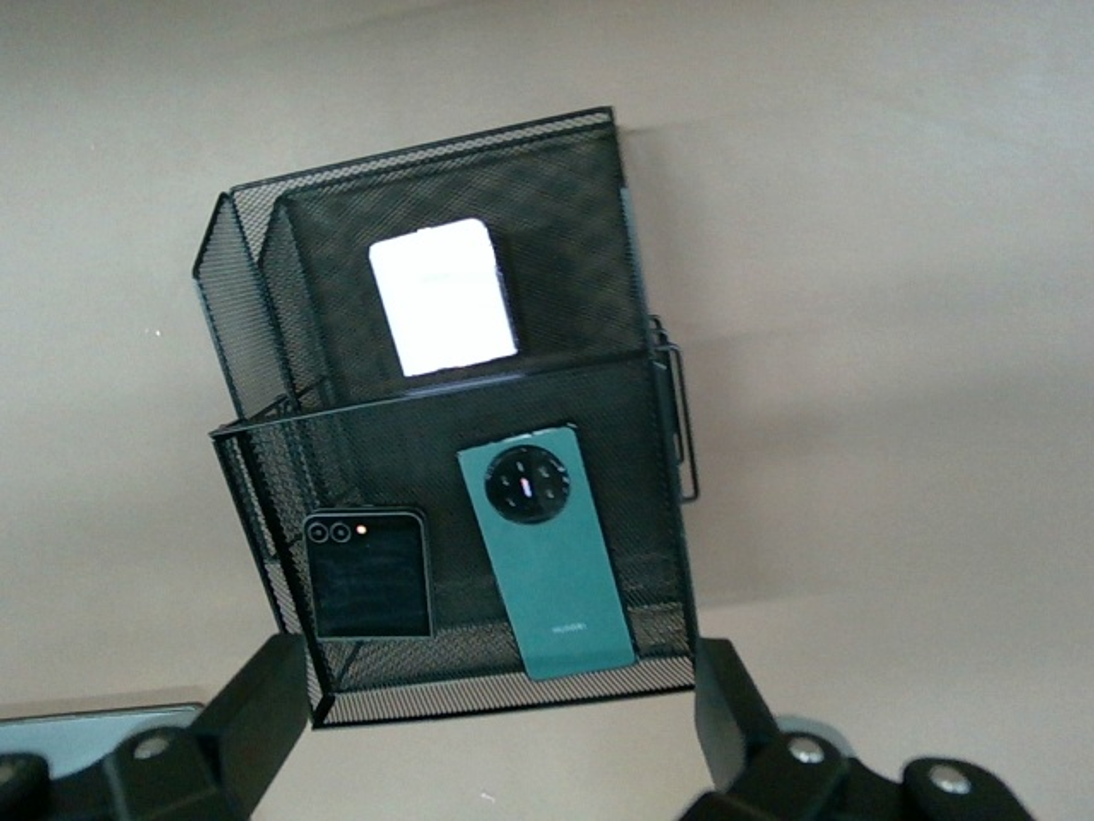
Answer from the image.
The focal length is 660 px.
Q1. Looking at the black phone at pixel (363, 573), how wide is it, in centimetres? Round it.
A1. 7 cm

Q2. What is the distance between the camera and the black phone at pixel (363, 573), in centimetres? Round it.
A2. 39 cm

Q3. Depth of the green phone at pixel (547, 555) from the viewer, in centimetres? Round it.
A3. 38 cm

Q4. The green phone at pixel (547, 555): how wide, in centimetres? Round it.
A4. 7 cm

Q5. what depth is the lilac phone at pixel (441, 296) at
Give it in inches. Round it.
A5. 16 in

